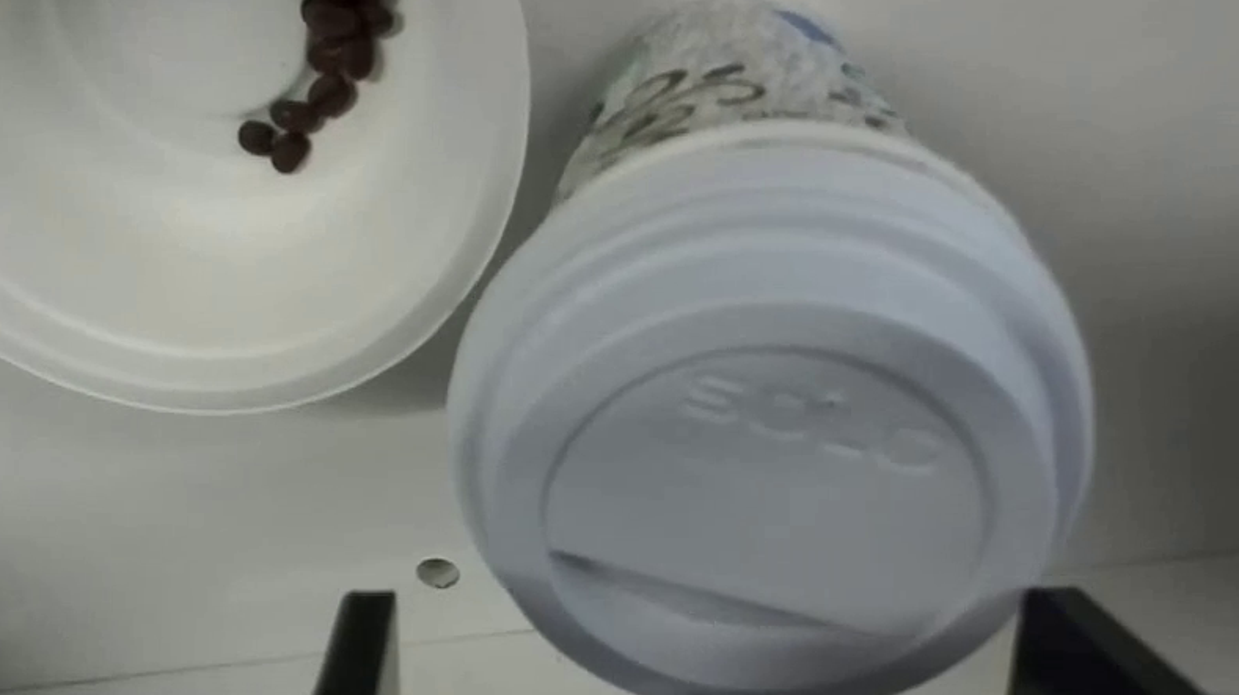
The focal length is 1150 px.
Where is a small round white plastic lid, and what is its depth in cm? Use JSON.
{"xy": [771, 402], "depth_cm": 14.1}
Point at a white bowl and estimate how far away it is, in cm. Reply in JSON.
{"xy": [24, 57], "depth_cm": 26.9}
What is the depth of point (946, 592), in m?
0.156
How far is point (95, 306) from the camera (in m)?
0.270
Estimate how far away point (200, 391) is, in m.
0.268
